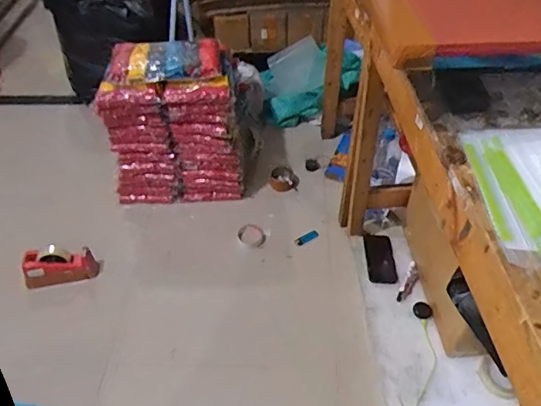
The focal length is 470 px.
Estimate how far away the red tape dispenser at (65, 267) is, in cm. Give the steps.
Opposite edges: (23, 275), (98, 262)
Actual span across the view ≈ 22.2 cm
Span in pixels = √((98 - 23)² + (275 - 262)²) = 76 px
Distance = focal length × actual span / span in pixels = 470 × 22.2 / 76 = 137.3 cm
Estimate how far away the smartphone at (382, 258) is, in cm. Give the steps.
Opposite edges: (375, 235), (385, 284)
Actual span across the view ≈ 14.9 cm
Span in pixels = √((385 - 375)² + (284 - 235)²) = 50 px
Distance = focal length × actual span / span in pixels = 470 × 14.9 / 50 = 140.1 cm
